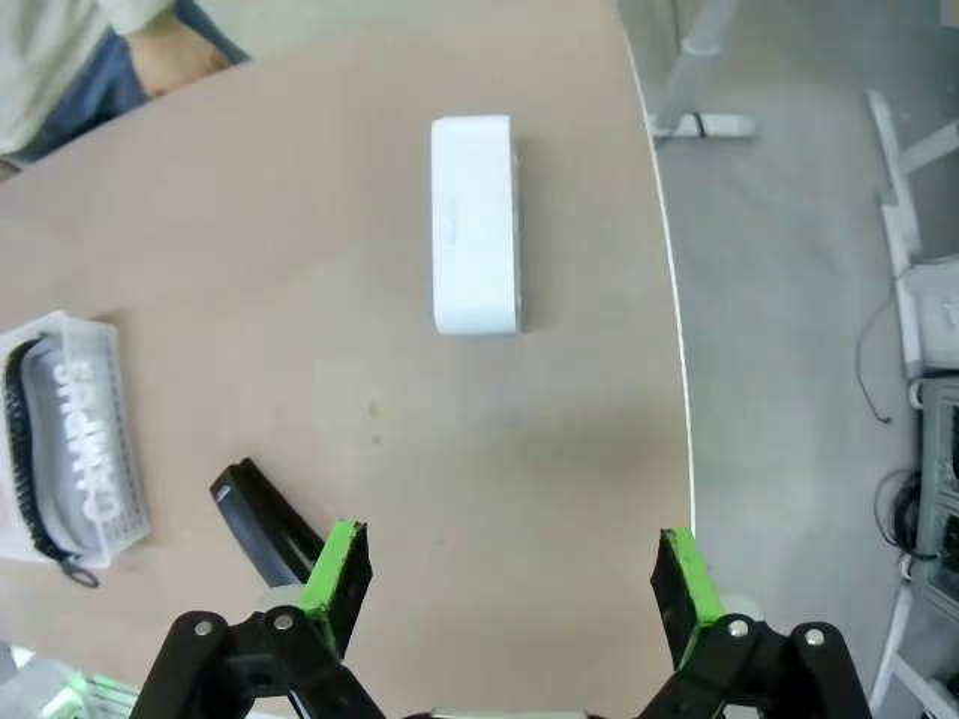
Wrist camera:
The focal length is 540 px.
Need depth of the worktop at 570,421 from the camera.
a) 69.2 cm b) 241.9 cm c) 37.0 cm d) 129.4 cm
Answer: c
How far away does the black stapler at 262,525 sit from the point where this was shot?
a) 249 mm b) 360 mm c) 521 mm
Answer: b
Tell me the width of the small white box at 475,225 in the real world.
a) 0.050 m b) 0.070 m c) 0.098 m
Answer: a
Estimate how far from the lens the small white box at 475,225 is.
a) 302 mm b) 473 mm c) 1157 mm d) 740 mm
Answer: a
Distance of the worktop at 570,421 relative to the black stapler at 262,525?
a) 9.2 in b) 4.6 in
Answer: a
